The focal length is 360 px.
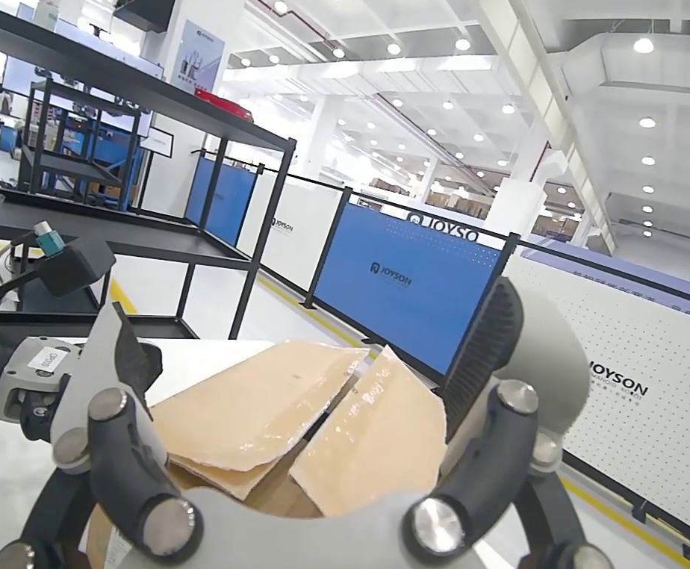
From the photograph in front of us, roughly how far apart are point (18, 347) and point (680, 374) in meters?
2.465

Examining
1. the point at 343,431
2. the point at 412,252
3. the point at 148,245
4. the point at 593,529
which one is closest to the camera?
the point at 343,431

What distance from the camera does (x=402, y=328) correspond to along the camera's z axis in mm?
2854

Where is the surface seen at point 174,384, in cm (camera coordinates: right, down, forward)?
(-29.0, 17.3, 59.5)

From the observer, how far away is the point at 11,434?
0.382 m

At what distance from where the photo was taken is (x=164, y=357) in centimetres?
65.4

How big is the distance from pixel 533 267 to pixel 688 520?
4.595 feet

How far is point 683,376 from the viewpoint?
5.906ft

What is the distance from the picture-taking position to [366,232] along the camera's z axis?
3097 millimetres

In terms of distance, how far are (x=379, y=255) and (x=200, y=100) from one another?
2.343m

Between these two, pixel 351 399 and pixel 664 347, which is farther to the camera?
pixel 664 347

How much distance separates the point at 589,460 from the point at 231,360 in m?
2.171

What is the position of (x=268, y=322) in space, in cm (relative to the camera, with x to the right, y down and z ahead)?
(-58.0, 31.0, 261.9)

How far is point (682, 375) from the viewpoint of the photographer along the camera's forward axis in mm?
1804

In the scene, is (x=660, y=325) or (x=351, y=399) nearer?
(x=351, y=399)

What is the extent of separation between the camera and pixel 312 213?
11.390 ft

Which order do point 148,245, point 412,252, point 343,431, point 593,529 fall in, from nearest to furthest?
point 343,431
point 148,245
point 593,529
point 412,252

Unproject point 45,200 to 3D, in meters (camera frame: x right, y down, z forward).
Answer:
(-0.716, -0.193, 0.788)

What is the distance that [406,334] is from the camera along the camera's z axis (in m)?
2.827

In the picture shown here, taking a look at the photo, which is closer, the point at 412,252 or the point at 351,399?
the point at 351,399

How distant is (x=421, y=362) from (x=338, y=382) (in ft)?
8.051

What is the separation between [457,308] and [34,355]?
8.314 feet

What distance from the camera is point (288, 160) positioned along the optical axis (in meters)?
0.956
